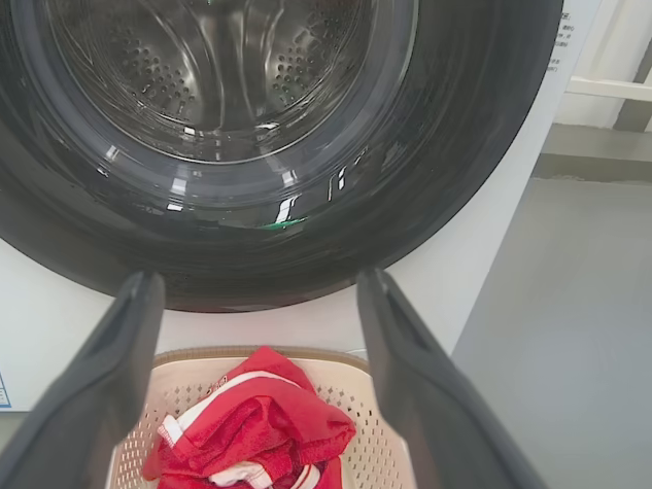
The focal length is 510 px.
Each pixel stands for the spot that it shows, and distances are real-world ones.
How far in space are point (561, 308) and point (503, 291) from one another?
4.17 inches

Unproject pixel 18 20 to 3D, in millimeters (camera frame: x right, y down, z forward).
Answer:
(-230, -170, 346)

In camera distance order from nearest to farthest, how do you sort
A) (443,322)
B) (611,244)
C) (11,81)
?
(11,81), (443,322), (611,244)

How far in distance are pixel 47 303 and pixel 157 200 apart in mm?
171

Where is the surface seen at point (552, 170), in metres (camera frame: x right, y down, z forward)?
(0.643, -0.210, 1.504)

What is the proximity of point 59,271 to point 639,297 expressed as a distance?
107.2 cm

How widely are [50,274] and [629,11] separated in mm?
1653

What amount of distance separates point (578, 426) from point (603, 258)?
0.535 m

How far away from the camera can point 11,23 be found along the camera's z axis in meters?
0.341

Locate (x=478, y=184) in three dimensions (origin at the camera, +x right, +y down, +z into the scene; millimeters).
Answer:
(129, -50, 443)

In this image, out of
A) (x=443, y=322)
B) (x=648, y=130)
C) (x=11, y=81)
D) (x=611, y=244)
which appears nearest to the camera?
(x=11, y=81)

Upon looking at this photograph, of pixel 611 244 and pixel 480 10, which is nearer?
pixel 480 10

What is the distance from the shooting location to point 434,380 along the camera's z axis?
0.074 m

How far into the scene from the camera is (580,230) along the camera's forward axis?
4.161ft

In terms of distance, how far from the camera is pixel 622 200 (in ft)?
4.790

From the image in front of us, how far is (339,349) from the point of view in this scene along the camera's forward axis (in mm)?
586

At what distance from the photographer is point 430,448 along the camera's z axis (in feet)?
0.224

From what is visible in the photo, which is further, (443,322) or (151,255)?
(443,322)

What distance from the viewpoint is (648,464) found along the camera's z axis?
2.348 feet

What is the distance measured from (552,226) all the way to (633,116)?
2.687 feet

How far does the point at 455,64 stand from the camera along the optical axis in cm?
39.0

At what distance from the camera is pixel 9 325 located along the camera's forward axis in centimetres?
48.6

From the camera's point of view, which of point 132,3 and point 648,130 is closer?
point 132,3
